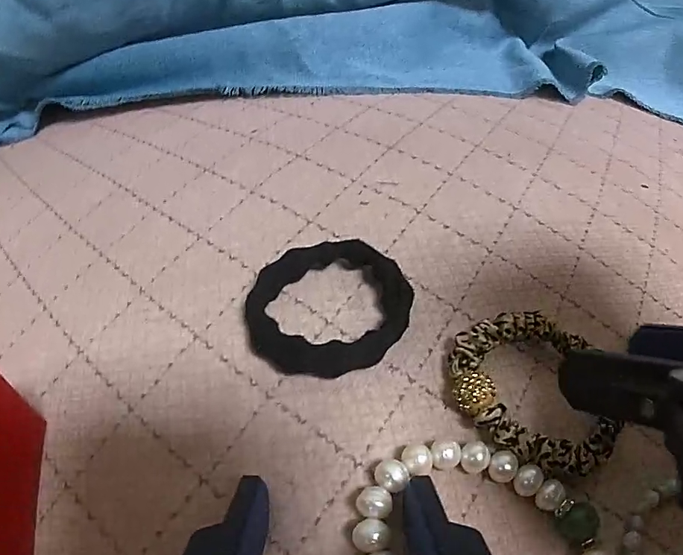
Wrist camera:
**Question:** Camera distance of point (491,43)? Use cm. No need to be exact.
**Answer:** I'd say 32 cm.

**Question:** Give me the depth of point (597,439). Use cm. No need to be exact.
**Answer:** Its depth is about 12 cm.

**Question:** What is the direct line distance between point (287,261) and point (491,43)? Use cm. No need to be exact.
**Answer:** 28 cm or so.

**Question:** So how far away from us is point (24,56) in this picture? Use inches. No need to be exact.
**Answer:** 10 in.

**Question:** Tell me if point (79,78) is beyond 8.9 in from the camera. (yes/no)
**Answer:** yes

